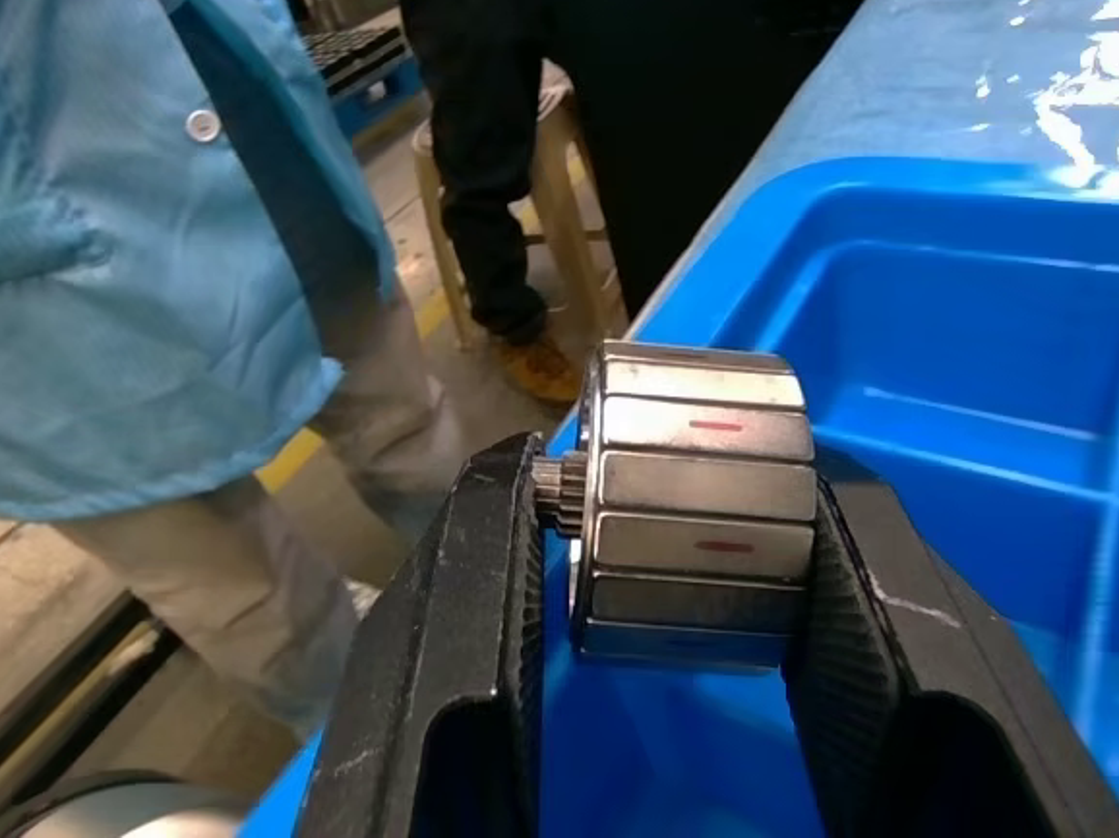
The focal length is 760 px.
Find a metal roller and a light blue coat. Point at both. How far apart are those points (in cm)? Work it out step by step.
Metal roller: pixel (682, 498), depth ≈ 7.8 cm
Light blue coat: pixel (136, 362), depth ≈ 44.9 cm
Offset across the image ≈ 26.5 cm
Depth offset = 44.9 − 7.8 = 37.1 cm
Distance = √(offset across the image² + depth offset²) = √(26.5² + 37.1²) = 45.6 cm
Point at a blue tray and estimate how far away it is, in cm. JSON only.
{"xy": [980, 320], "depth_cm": 15.3}
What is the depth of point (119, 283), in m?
0.418
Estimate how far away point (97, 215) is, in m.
0.402
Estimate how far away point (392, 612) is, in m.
0.068
